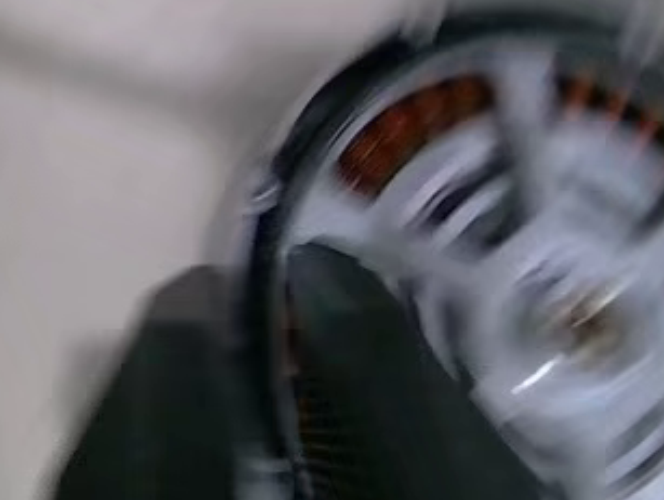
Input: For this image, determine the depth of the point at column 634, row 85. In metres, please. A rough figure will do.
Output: Roughly 0.13 m
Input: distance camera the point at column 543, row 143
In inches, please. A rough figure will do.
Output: Roughly 5 in
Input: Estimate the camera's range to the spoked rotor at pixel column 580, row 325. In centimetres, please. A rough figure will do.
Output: Roughly 13 cm
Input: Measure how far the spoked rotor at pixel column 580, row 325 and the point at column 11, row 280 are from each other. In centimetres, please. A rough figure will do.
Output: Roughly 8 cm
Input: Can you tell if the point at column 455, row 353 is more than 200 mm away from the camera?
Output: No
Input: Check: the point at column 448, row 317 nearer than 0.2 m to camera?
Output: Yes
